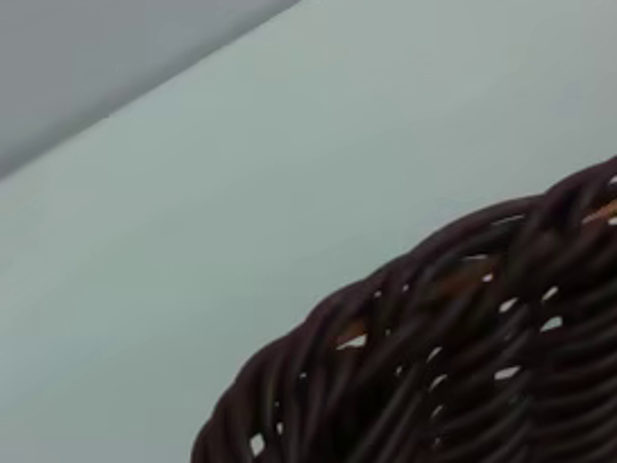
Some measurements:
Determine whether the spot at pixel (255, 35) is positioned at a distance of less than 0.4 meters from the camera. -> no
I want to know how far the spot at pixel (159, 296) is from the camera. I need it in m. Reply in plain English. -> In camera coordinates, the spot at pixel (159, 296) has a depth of 0.428 meters.
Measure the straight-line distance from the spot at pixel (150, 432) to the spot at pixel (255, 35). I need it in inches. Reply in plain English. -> The distance of the spot at pixel (150, 432) from the spot at pixel (255, 35) is about 6.7 inches.
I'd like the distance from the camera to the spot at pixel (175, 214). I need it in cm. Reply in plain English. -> In this image, the depth of the spot at pixel (175, 214) is roughly 45.0 centimeters.
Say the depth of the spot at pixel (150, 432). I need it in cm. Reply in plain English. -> The range from the camera to the spot at pixel (150, 432) is 39.5 centimeters.
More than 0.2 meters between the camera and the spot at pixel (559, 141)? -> yes
